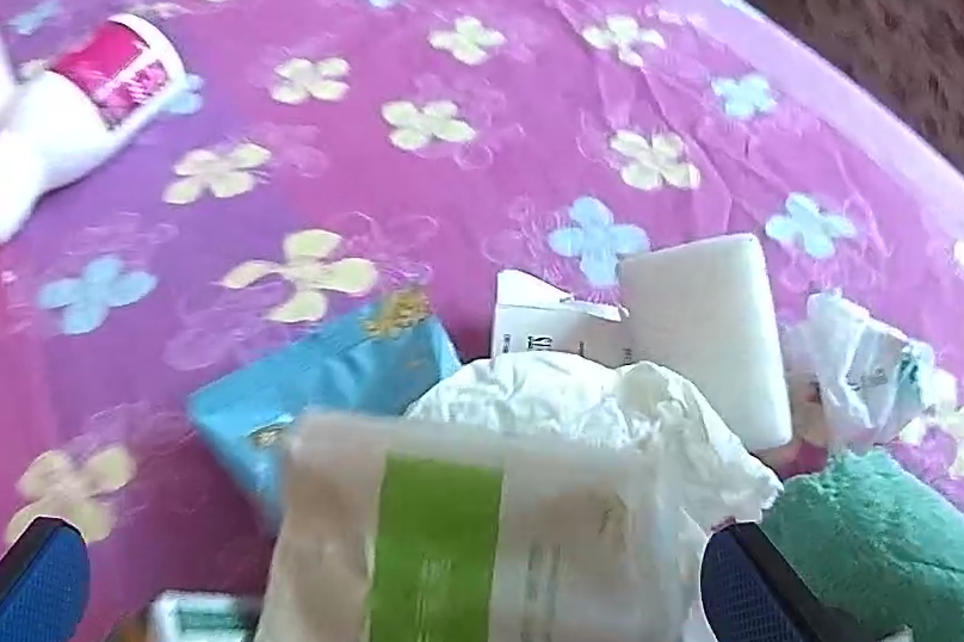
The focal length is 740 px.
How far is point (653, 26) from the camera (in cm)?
35.9
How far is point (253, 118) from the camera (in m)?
0.31
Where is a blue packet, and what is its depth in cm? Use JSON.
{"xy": [382, 355], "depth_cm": 19.5}
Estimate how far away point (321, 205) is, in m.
0.28
